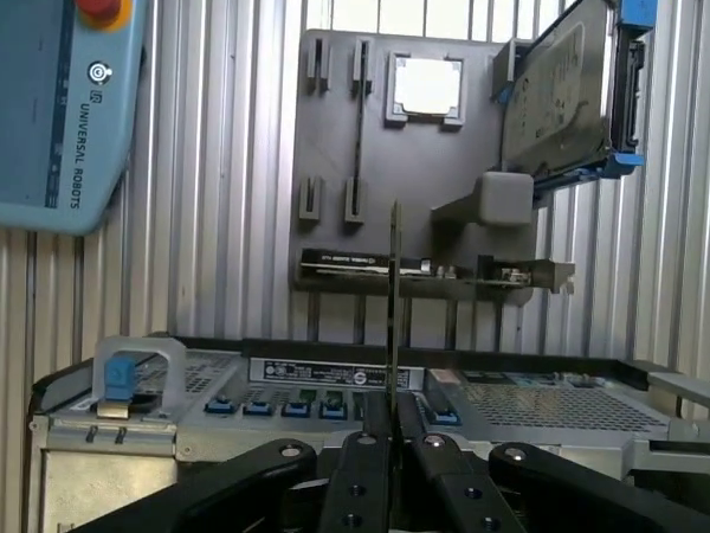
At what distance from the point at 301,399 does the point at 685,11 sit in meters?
0.459

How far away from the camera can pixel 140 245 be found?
388 millimetres

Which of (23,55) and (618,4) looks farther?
(23,55)

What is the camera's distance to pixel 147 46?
387 millimetres

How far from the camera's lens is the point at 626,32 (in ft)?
0.803

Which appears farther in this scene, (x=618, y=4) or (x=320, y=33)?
(x=320, y=33)

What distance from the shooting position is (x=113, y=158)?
0.349 meters

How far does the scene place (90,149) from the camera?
0.348 meters

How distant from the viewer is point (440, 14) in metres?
0.397

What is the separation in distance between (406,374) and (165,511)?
0.315m

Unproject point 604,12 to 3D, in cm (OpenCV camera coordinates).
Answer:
(13.4, -13.6, 25.2)

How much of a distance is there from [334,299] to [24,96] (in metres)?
0.287

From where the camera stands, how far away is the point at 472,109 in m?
0.391

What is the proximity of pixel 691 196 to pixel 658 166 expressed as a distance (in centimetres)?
4.0

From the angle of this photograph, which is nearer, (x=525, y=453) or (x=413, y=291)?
(x=525, y=453)

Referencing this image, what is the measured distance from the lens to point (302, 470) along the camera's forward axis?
0.326ft

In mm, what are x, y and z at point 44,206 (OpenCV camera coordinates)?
(-238, -46, 352)

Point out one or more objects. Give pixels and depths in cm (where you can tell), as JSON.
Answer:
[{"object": "blue teach pendant", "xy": [43, 103], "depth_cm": 35.1}, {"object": "ram", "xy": [394, 294]}]
